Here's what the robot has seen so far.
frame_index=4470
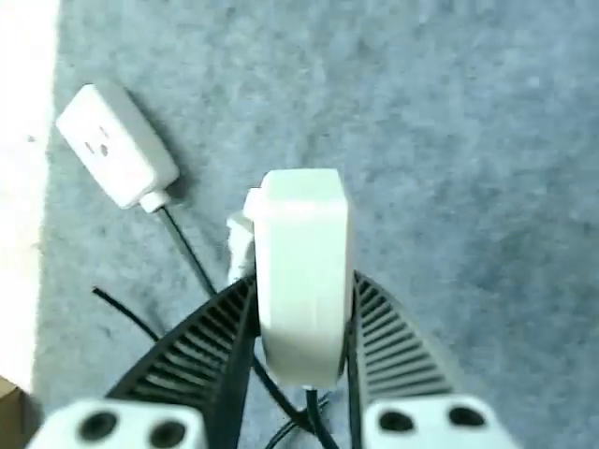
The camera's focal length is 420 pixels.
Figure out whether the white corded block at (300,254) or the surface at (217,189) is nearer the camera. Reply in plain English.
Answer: Looks like the white corded block at (300,254).
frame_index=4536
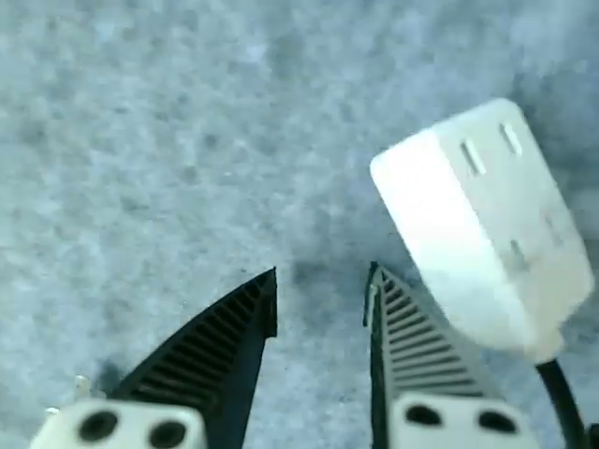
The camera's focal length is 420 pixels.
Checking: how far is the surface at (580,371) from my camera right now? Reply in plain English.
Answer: 5.3 inches.
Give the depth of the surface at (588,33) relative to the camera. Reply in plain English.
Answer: 3.7 inches from the camera.
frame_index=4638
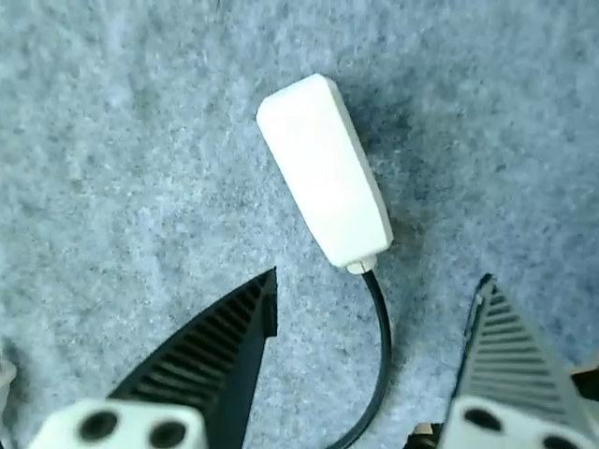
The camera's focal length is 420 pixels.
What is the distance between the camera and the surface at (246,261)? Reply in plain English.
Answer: About 5.9 inches from the camera.
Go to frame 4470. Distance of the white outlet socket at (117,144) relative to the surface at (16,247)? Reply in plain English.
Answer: That's roughly 5.1 inches.
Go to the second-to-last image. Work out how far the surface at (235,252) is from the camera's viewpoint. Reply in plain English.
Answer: Estimated at 4.8 inches.
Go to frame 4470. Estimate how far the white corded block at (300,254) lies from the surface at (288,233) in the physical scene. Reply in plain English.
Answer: I get 0.2 inches.
